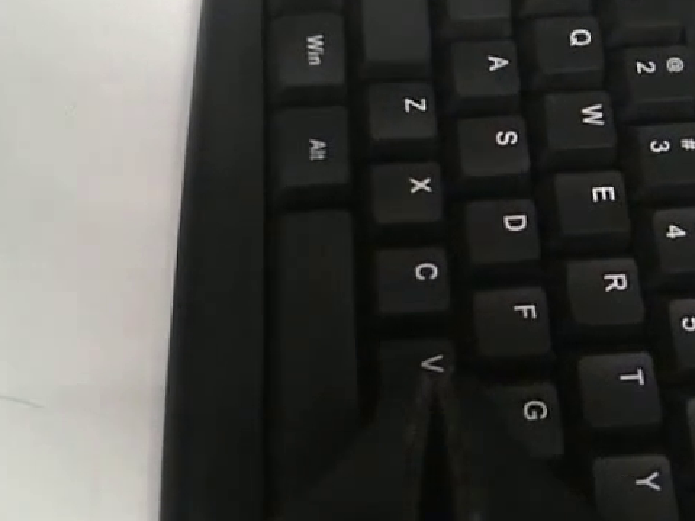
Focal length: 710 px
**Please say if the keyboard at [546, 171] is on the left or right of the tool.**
right

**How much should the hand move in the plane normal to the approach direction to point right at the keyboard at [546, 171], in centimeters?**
2.5 centimeters to the right, 3.9 centimeters up

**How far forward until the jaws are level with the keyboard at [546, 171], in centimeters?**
4.8 centimeters

